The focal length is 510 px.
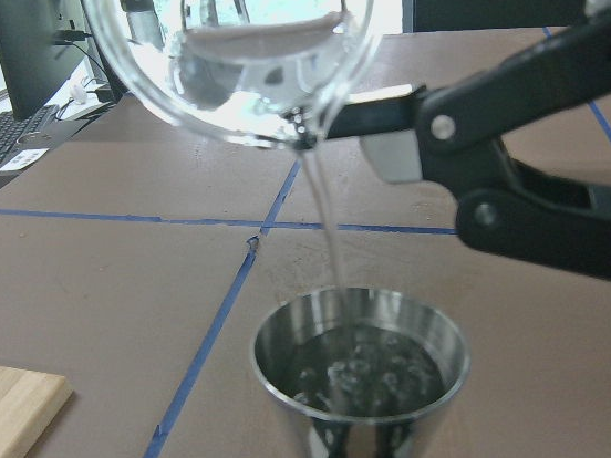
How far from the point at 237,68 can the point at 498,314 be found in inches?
14.56

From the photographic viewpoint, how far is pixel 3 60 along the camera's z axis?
2.542ft

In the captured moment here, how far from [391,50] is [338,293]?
3.158 ft

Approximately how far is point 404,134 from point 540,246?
38 millimetres

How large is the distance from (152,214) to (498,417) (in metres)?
0.44

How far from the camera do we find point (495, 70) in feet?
0.34

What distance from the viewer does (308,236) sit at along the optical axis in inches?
21.33

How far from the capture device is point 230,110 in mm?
113

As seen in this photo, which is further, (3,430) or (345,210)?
(345,210)

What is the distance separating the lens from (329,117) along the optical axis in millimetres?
113

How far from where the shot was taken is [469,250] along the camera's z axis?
1.617 feet

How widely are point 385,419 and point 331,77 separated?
123mm

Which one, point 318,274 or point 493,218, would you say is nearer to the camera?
point 493,218

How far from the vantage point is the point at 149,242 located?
56.3 centimetres

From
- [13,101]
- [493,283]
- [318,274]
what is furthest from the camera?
[13,101]

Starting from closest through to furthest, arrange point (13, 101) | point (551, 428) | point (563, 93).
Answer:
point (563, 93)
point (551, 428)
point (13, 101)

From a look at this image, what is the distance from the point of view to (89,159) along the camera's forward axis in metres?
0.76

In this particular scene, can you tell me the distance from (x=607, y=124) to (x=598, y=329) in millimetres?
405

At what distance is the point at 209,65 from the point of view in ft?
0.36

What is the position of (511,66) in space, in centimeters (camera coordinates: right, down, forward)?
(4.1, -3.2, 10.1)

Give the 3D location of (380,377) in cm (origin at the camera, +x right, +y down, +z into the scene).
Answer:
(3.1, 6.2, 21.5)

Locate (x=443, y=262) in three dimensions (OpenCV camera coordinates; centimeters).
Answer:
(12.9, 3.2, 48.2)

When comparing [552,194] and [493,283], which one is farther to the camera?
[493,283]
